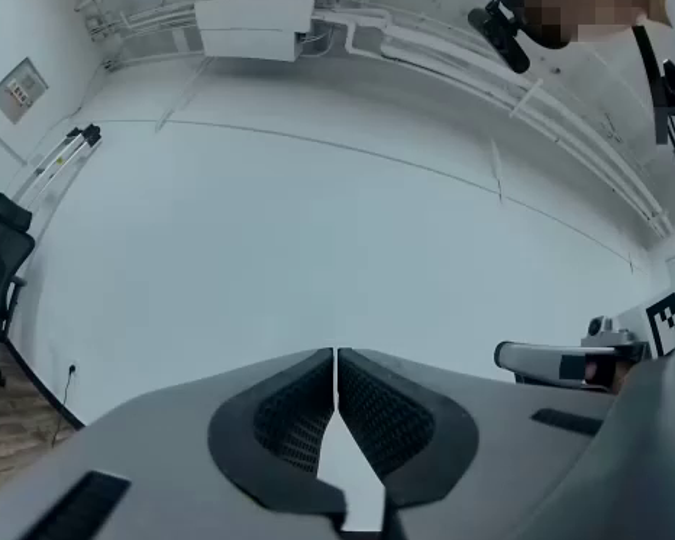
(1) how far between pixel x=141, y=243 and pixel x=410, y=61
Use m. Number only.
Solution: 2.159
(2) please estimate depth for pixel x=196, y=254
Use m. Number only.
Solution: 1.025
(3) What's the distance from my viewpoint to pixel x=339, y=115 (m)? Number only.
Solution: 1.386
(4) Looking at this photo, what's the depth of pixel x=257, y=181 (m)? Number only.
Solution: 1.169
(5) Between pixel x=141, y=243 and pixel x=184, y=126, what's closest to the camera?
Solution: pixel x=141, y=243
